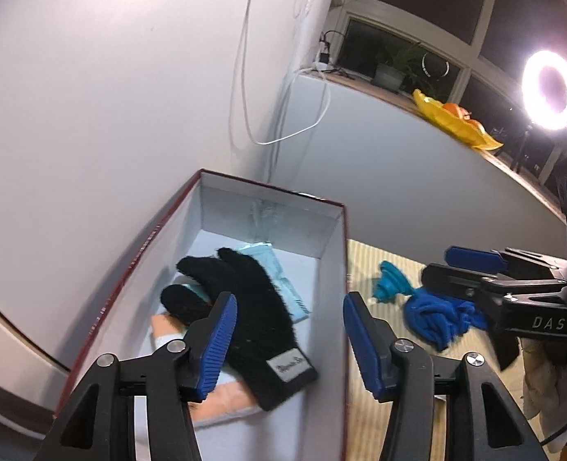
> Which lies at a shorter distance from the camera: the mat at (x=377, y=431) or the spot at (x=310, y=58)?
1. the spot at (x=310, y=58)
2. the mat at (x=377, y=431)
2
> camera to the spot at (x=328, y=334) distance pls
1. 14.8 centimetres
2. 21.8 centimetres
2
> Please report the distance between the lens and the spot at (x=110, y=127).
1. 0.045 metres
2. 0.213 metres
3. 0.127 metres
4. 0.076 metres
3
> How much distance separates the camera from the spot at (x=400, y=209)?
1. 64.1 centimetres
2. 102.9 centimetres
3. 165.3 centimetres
1
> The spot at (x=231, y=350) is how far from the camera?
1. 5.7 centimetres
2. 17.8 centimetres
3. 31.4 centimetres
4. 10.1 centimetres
2
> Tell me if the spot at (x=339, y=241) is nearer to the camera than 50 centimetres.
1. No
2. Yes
2
